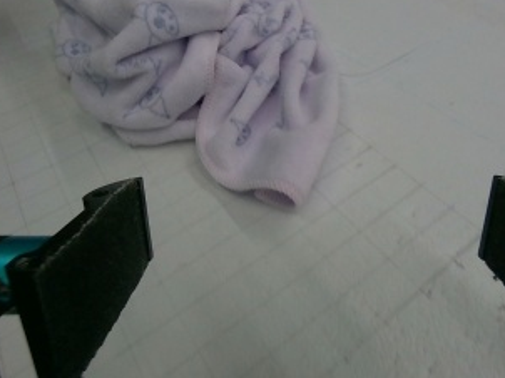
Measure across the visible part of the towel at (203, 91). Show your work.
Physical span ~ 16.9 cm
Opposite edges: (72, 91), (336, 91)
Span in pixels = 336 - 72 = 264 px
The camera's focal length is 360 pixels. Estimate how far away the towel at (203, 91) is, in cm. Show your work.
Depth = focal length * physical span / span in pixels = 360 * 16.9 / 264 = 23.0 cm
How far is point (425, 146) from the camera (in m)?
0.22
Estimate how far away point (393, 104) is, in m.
0.25
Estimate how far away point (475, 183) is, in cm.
20.2
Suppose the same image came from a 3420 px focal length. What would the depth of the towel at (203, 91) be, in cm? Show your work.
Depth = focal length * physical span / span in pixels = 3420 * 16.9 / 264 = 218.9 cm
